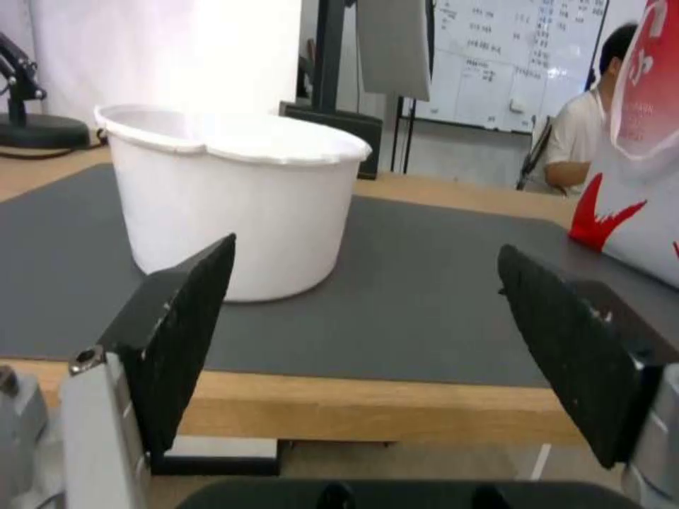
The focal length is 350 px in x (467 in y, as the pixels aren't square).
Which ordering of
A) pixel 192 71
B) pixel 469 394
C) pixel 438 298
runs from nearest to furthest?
pixel 469 394, pixel 438 298, pixel 192 71

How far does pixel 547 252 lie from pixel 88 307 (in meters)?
0.535

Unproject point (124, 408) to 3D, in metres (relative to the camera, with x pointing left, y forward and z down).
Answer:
(0.046, 0.073, 0.025)

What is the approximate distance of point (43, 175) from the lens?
1.506 ft

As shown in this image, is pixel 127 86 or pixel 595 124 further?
pixel 595 124

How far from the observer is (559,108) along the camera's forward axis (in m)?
3.069

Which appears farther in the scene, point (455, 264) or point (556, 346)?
point (455, 264)

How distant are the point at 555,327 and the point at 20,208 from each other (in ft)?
1.569

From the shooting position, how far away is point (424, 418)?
0.222m

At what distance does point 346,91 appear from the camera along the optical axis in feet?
9.423

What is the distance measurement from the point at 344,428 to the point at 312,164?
0.133m

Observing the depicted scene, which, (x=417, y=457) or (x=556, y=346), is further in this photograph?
(x=417, y=457)

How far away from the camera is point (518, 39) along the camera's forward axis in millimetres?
2883

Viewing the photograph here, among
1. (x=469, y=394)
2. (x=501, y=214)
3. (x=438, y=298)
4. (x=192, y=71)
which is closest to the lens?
(x=469, y=394)

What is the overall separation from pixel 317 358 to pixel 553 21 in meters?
3.530

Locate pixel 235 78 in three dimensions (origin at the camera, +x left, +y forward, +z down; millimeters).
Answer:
(236, 773, -299)

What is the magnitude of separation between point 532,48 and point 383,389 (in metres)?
3.423

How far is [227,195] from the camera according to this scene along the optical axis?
23.5cm

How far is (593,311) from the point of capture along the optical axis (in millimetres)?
84

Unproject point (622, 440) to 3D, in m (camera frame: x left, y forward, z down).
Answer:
(-0.063, 0.077, 0.031)

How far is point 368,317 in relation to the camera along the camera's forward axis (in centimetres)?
28.8

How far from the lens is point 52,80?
73.5 centimetres

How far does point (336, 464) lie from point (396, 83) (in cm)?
151.0
